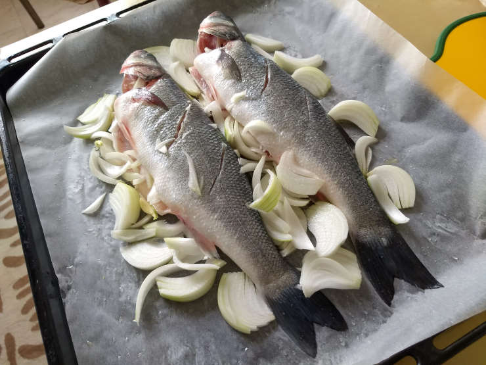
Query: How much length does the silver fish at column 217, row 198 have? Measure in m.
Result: Approximately 0.326 m.
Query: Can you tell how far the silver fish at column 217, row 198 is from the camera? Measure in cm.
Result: 47.8 cm from the camera.
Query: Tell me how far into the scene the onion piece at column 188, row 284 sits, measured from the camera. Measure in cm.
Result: Roughly 46.9 cm.
